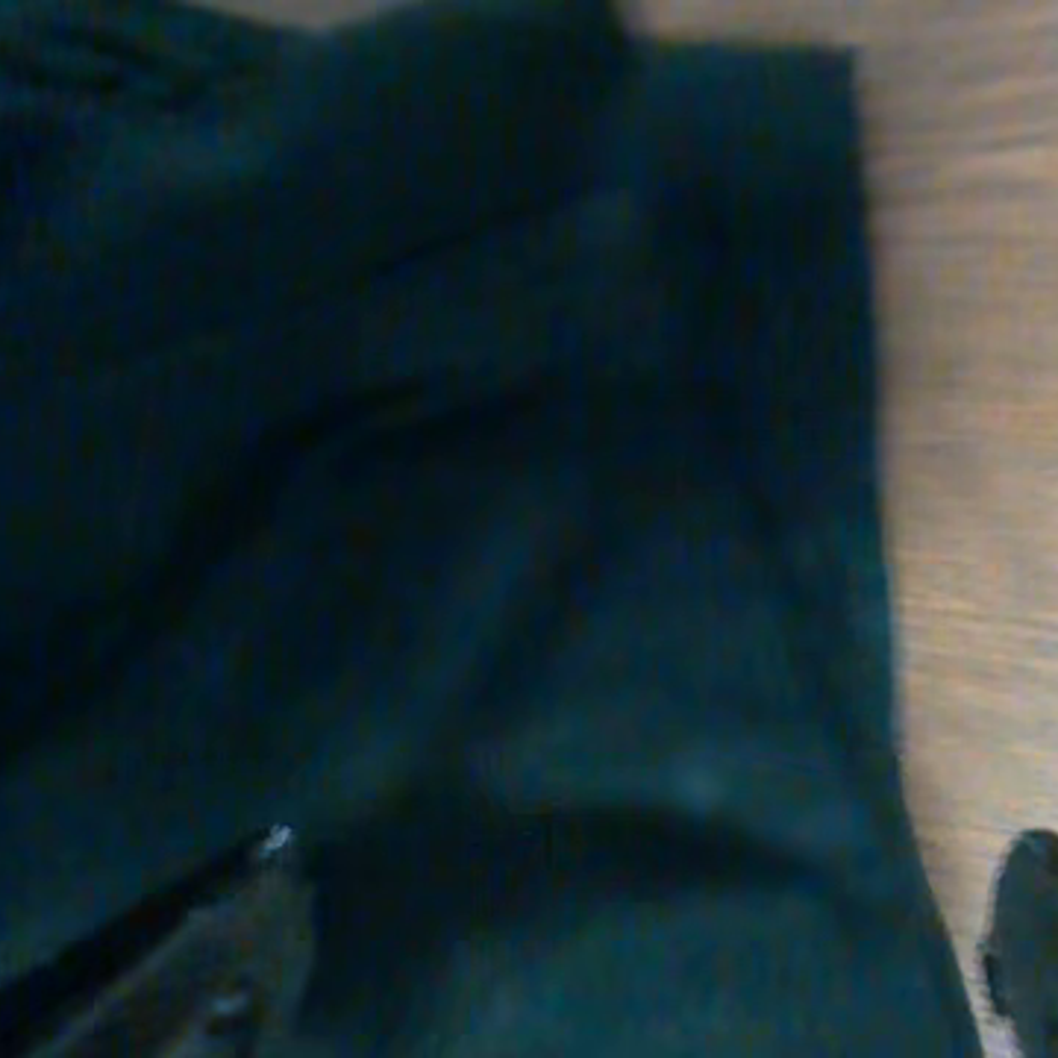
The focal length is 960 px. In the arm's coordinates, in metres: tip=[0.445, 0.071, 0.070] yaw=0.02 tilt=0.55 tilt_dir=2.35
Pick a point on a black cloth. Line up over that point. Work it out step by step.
Black cloth: pixel (295, 357)
Going straight down, the gripper lands at: (825, 708)
Gap right in the image ~ -0.116 m
Gap up in the image ~ 0.066 m
Image right, in the arm's axes = (cos(yaw), sin(yaw)) = (cos(0.02), sin(0.02)) = (1.000, 0.020)
Image up, in the arm's axes = (-sin(yaw), cos(yaw)) = (-0.020, 1.000)
Move = gap right * image right + gap up * image up = -0.116 * (1.000, 0.020) + 0.066 * (-0.020, 1.000) = (-0.117, 0.064) m
Goal = tip + move = (0.445, 0.071) + (-0.117, 0.064) = (0.328, 0.135) m
Distance to move = sqrt((-0.117)**2 + 0.064**2) = 0.133 m
Lined up already (within 0.02 m)? 0.133 >= 0.02, so no
